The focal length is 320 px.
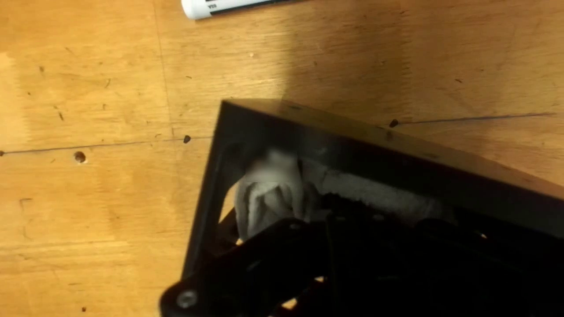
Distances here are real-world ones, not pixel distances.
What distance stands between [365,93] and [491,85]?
0.253ft

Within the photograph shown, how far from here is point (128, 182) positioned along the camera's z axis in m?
0.251

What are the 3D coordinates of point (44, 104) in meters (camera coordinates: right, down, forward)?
(-0.183, -0.043, 0.248)

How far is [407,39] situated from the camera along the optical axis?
0.674 feet

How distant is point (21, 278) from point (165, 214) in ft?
0.496

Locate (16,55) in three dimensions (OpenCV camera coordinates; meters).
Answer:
(-0.201, -0.079, 0.244)

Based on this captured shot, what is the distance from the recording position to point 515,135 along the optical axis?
0.207 m

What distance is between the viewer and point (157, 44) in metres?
0.228

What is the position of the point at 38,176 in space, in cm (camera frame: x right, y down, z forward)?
(-19.7, 1.3, 26.1)

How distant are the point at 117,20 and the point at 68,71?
0.179 feet

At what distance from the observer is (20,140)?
257 mm

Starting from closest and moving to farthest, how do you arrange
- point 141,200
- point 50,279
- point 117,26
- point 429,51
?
1. point 429,51
2. point 117,26
3. point 141,200
4. point 50,279

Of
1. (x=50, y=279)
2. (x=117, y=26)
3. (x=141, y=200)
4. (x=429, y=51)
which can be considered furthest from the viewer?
(x=50, y=279)

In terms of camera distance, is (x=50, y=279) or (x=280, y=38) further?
(x=50, y=279)

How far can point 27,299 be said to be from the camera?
28.5 centimetres

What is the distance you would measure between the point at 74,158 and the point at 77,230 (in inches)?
2.38

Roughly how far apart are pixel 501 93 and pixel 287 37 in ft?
0.462

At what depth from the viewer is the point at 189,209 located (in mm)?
248

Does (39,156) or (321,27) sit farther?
(39,156)

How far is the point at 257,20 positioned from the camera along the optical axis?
0.215 meters

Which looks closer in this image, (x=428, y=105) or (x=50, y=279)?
(x=428, y=105)

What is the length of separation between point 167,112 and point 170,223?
86mm

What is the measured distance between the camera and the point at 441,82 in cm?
20.7
